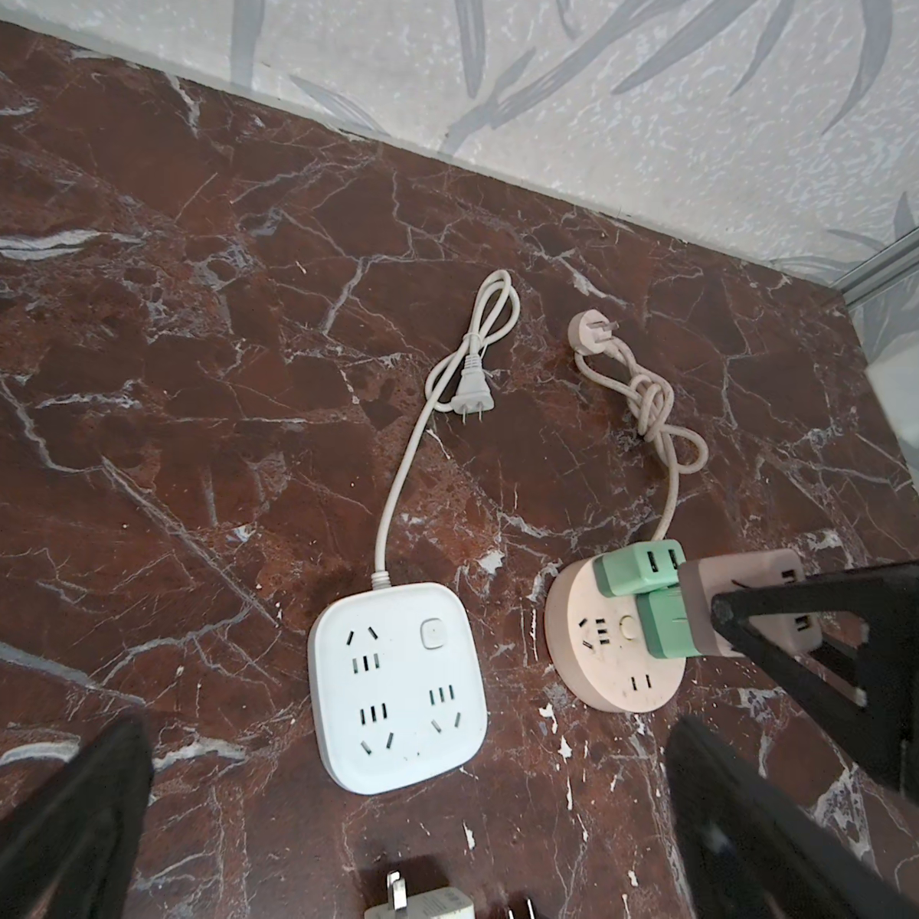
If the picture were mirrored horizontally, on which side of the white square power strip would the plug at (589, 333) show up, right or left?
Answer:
left
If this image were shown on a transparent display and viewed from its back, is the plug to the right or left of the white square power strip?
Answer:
left
